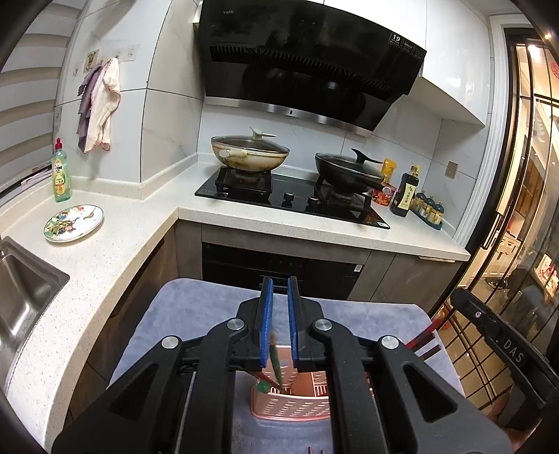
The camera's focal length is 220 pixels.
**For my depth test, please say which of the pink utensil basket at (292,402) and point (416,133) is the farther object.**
Point (416,133).

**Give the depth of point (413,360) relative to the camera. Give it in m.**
About 0.051 m.

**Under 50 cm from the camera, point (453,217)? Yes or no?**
No.

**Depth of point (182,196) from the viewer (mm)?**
About 679 mm.

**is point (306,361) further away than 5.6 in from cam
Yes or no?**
No.

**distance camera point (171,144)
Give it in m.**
About 0.738 m.

